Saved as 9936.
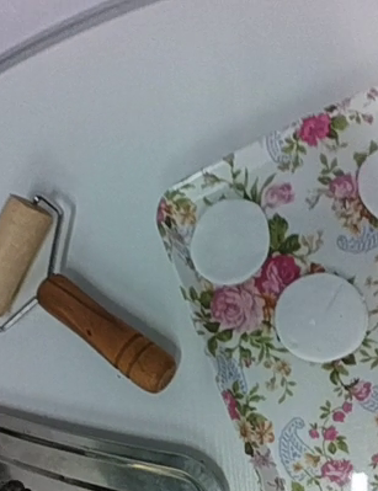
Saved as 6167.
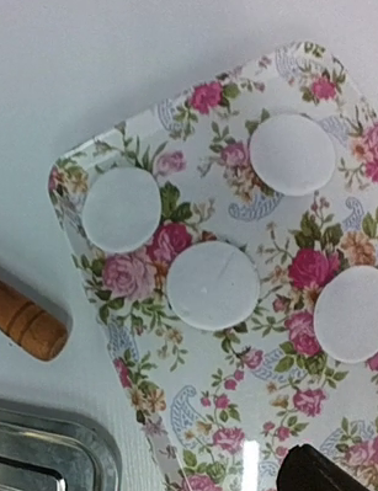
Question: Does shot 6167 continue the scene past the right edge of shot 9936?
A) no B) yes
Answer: B

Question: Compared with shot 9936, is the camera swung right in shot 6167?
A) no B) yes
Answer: B

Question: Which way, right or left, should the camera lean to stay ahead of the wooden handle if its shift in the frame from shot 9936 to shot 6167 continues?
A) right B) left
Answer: B

